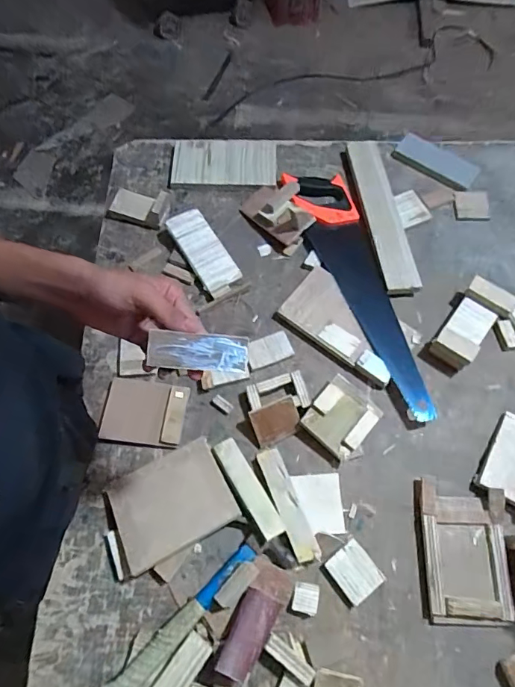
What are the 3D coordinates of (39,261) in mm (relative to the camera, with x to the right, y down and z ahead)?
(-204, -76, 418)

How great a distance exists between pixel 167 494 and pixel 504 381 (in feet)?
1.854

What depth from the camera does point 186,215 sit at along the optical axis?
0.851m

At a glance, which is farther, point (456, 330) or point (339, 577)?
point (456, 330)

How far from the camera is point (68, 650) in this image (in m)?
0.587

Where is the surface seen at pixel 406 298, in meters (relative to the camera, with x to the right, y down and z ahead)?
(0.274, -0.083, 0.827)

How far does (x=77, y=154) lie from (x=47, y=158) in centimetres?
16.7

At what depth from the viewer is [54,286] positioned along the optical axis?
1.380 feet

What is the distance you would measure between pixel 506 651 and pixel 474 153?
933 millimetres

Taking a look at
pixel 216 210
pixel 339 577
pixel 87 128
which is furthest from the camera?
pixel 87 128

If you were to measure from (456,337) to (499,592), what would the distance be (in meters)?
0.367

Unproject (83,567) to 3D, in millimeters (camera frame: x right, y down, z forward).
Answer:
(-244, 312, 627)

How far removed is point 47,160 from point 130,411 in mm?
1988

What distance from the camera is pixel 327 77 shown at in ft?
8.109

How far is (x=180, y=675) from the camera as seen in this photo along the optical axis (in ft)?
1.819

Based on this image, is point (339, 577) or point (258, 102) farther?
point (258, 102)

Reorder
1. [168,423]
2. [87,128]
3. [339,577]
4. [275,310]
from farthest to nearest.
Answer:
[87,128], [275,310], [168,423], [339,577]

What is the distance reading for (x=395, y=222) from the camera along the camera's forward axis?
2.879ft

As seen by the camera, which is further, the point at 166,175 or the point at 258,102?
the point at 258,102

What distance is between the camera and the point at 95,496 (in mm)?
664

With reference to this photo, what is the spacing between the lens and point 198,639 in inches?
22.62

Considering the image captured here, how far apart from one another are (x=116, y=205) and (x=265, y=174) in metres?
0.306

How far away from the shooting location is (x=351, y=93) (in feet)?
8.121
